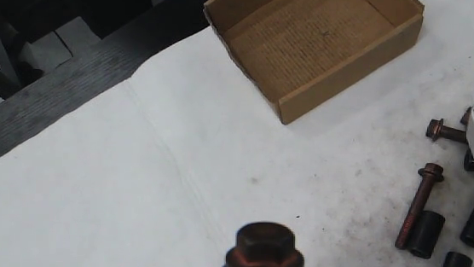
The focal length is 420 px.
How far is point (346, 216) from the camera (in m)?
0.35
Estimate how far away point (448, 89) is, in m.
0.38
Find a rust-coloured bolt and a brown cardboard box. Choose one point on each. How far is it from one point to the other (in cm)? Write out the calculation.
Rust-coloured bolt: pixel (430, 174), depth ≈ 33.8 cm
Brown cardboard box: pixel (303, 43), depth ≈ 43.2 cm
Gap across the image ≈ 16.1 cm
Depth gap = 43.2 - 33.8 = 9.4 cm
Total distance = sqrt(gap across the image^2 + depth gap^2) = sqrt(16.1^2 + 9.4^2) = 18.6 cm
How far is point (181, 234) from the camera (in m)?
0.38
